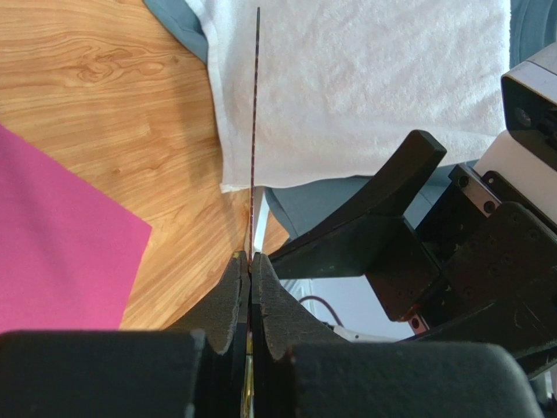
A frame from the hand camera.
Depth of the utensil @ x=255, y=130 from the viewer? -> About 518 mm.
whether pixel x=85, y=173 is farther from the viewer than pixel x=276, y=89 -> No.
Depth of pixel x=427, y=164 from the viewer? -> About 198 mm.
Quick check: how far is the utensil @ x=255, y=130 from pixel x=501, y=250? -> About 389 mm.
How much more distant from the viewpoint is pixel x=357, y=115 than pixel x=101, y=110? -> About 92 mm.
